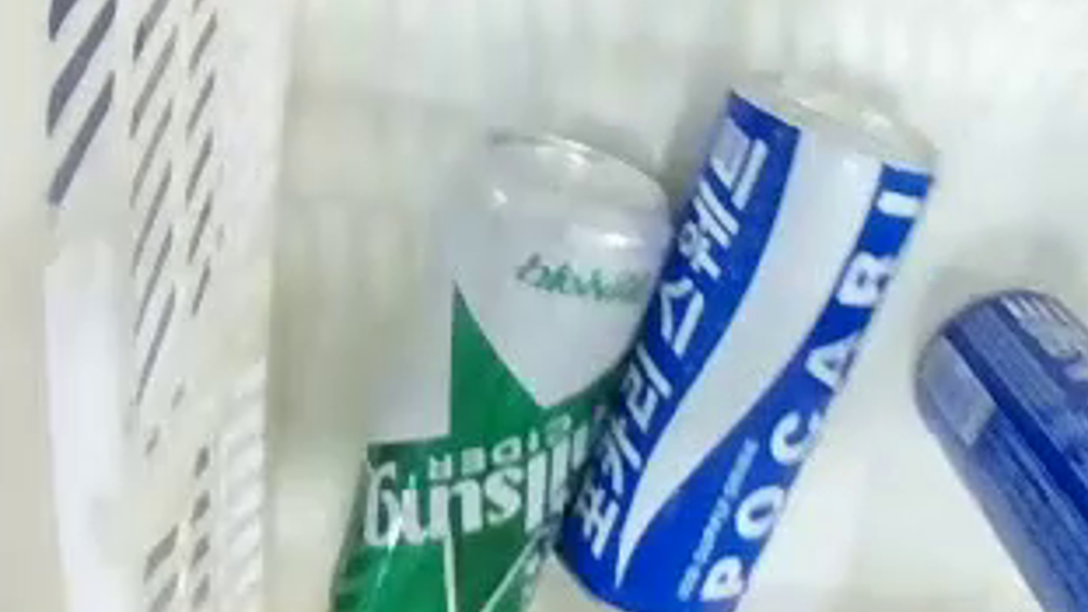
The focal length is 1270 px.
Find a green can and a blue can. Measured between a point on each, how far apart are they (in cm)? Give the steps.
Green can: pixel (488, 428), depth ≈ 30.5 cm
Blue can: pixel (739, 354), depth ≈ 27.4 cm
Gap in the image plane ≈ 6.0 cm
Depth gap = 30.5 − 27.4 = 3.1 cm
Total distance = √(gap in the image plane² + depth gap²) = √(6.0² + 3.1²) = 6.8 cm
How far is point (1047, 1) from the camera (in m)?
0.300
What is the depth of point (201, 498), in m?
0.264
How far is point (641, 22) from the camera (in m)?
0.296
